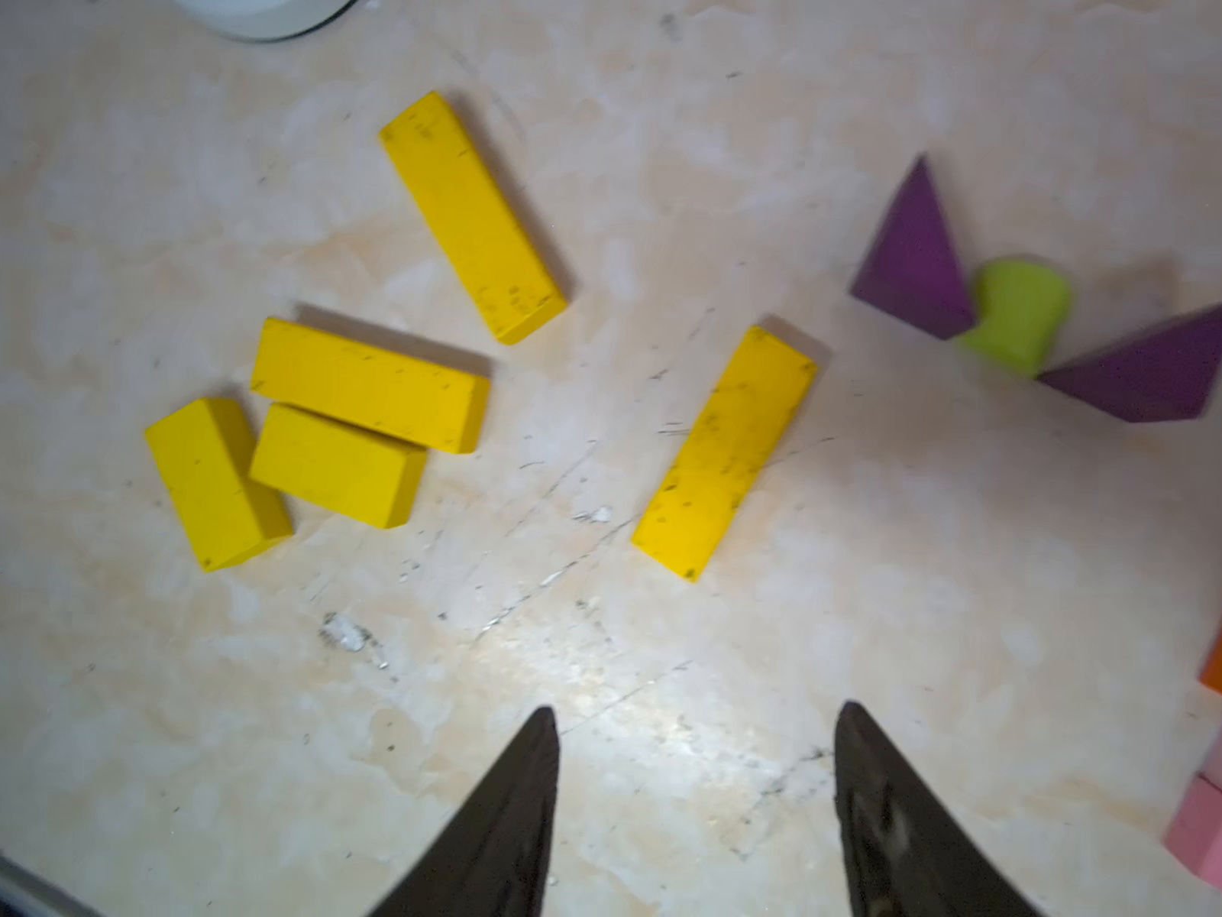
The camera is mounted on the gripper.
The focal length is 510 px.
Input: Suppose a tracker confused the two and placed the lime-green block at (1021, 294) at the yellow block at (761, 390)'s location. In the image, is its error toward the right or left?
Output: left
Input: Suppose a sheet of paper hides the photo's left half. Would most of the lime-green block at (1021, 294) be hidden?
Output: no
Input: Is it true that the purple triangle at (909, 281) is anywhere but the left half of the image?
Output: yes
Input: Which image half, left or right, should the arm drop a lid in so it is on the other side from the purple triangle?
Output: left
